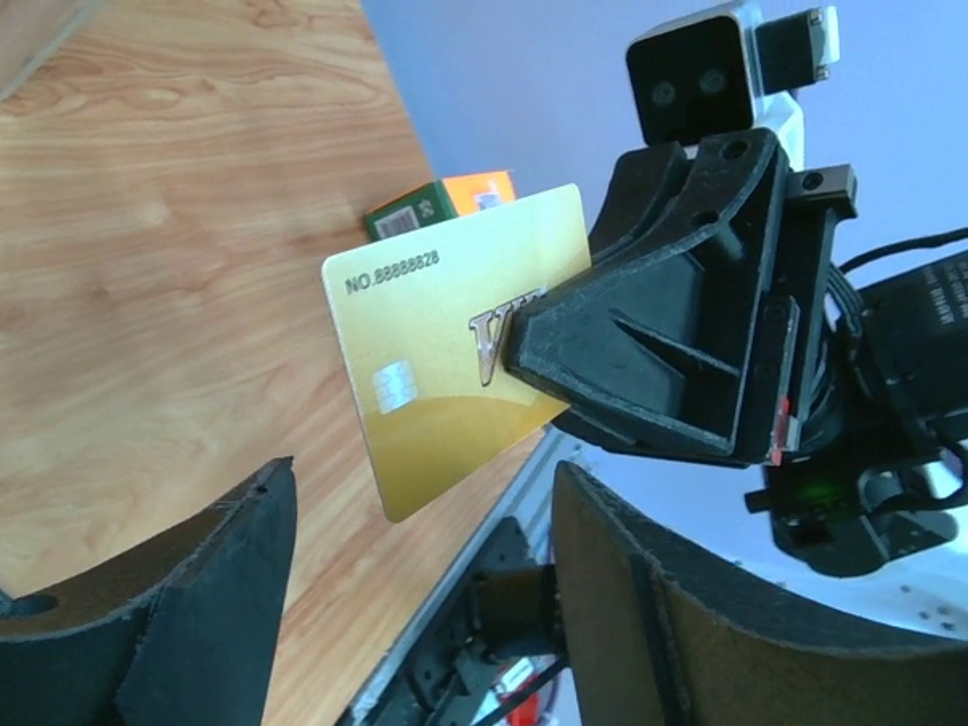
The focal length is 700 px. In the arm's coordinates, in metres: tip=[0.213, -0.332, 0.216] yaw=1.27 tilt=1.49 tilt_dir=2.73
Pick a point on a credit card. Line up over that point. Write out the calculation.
Credit card: at (427, 288)
Where the gripper would land: (421, 473)
Error right in the image ≈ -0.020 m
Error up in the image ≈ 0.030 m
Image right, in the arm's axes = (cos(yaw), sin(yaw)) = (cos(1.27), sin(1.27)) = (0.296, 0.955)
Image up, in the arm's axes = (-sin(yaw), cos(yaw)) = (-0.955, 0.296)
Move = error right · image right + error up · image up = -0.020 · (0.296, 0.955) + 0.030 · (-0.955, 0.296) = (-0.035, -0.010) m
Target = tip + move = (0.213, -0.332) + (-0.035, -0.010) = (0.178, -0.342) m
Distance to move = √((-0.035)² + (-0.010)²) = 0.036 m
Lined up already (within 0.02 m)? 0.036 ≥ 0.02, so no
